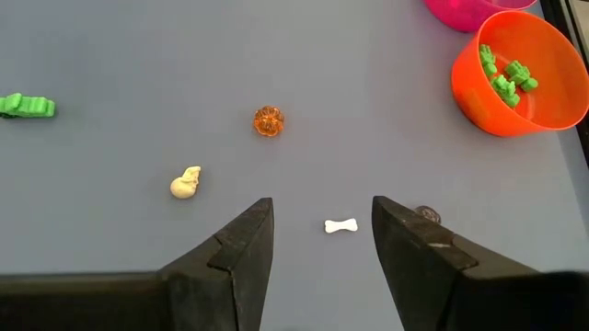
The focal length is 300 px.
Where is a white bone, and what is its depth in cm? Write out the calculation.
Position in the image: (340, 225)
Opposite edges: (324, 227), (357, 224)
Size in pixels = sqrt((357 - 324)^2 + (227 - 224)^2) = 33 px
Physical size ≈ 2.6 cm
Depth = focal length * physical size / size in pixels = 300 * 2.6 / 33 = 23.6 cm
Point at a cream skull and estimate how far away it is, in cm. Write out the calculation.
Position in the image: (185, 184)
Opposite edges: (174, 195), (199, 174)
Size in pixels = sqrt((199 - 174)^2 + (195 - 174)^2) = 33 px
Physical size ≈ 2.1 cm
Depth = focal length * physical size / size in pixels = 300 * 2.1 / 33 = 19.1 cm
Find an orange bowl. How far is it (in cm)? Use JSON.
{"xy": [552, 60], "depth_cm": 28.7}
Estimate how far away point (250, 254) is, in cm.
7.2
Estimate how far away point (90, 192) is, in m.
0.19
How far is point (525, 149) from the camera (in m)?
0.29
